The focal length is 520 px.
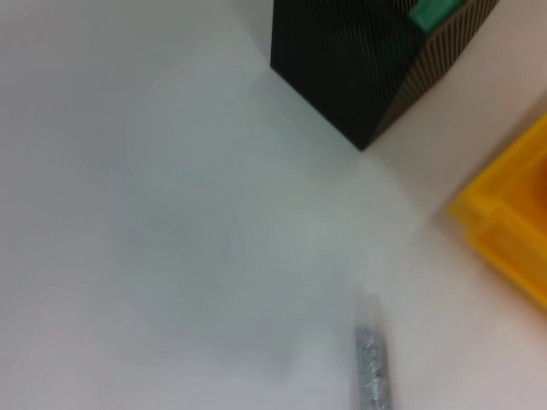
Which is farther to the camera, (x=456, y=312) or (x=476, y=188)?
(x=456, y=312)

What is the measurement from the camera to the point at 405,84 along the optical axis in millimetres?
208

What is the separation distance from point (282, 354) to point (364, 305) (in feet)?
0.153

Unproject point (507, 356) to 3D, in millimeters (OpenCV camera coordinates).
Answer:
(110, 73, 253)

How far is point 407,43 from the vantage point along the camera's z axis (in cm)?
18.0

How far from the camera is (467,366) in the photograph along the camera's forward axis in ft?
0.822

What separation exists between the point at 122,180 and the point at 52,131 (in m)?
0.046

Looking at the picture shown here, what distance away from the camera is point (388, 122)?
10.29 inches

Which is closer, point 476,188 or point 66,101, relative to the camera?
point 476,188

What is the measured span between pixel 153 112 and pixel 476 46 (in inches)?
7.26

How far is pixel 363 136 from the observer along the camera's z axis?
0.259 m

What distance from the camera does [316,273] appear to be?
0.847 ft

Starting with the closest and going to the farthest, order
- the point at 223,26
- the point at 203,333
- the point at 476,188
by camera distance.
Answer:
the point at 476,188 < the point at 203,333 < the point at 223,26

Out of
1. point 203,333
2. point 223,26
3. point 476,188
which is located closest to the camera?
point 476,188

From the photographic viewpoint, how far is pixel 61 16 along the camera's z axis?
288mm

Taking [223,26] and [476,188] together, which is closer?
[476,188]

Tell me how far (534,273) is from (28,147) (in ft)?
0.817

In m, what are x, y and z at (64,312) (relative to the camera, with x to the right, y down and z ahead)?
(-0.102, 0.050, 0.247)

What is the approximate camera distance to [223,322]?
250mm

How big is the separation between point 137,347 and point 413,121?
183 mm

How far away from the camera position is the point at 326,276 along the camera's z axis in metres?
0.258

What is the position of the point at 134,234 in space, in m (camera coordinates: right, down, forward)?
(-0.072, 0.014, 0.258)

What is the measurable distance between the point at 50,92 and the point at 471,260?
0.235 metres
